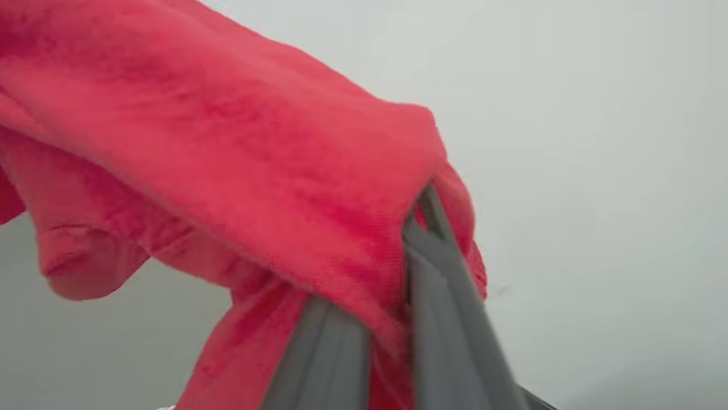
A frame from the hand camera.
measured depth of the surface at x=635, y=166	440 mm
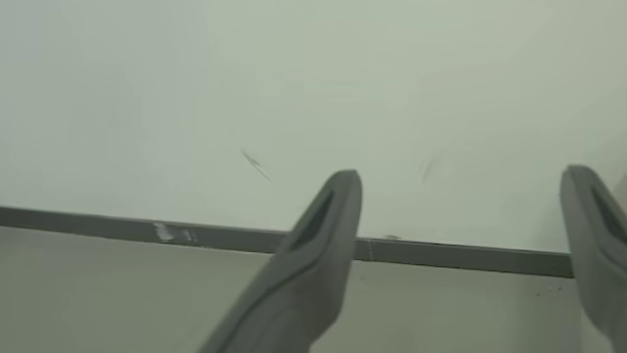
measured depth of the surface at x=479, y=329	644 mm
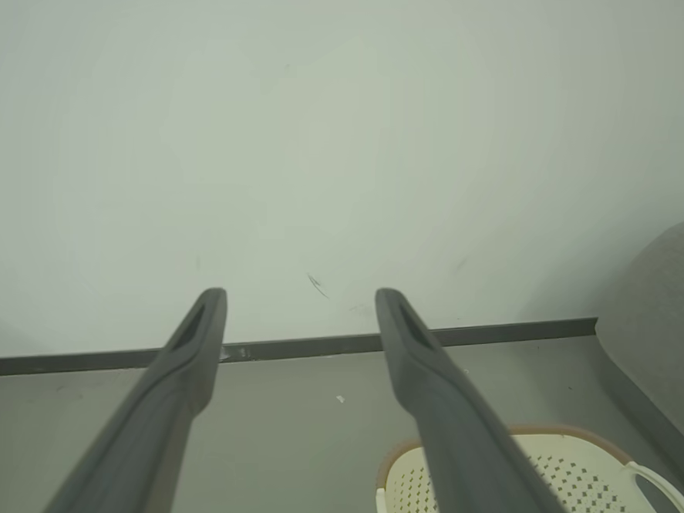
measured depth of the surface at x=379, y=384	695 mm
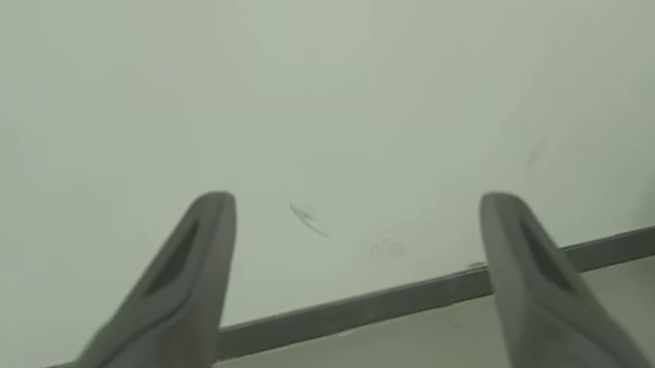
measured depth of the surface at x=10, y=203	601 mm
